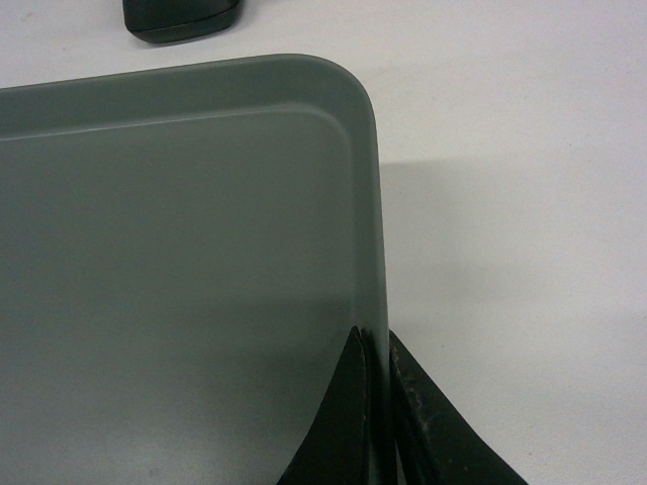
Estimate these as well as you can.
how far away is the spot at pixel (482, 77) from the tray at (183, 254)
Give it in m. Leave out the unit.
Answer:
0.201
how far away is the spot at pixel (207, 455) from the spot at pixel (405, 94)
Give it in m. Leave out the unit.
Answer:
0.217
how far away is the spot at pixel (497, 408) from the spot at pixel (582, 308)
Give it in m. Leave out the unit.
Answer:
0.059
